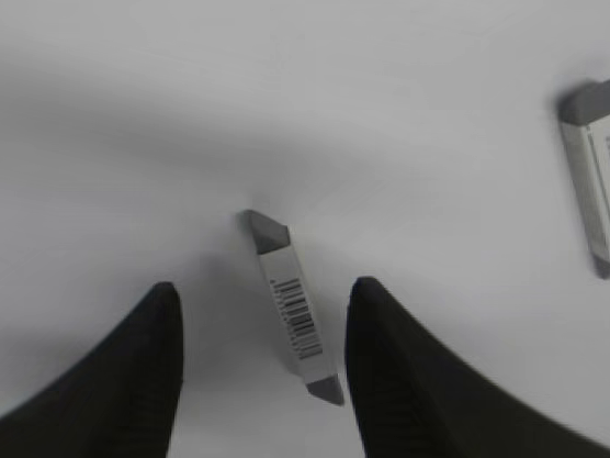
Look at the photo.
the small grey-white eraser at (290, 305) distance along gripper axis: 2.6 centimetres
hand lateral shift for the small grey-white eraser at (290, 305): right: 0.7 centimetres
